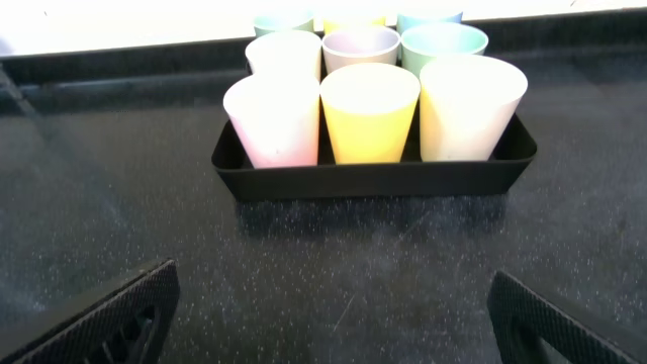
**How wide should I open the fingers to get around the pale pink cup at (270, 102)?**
2.7 in

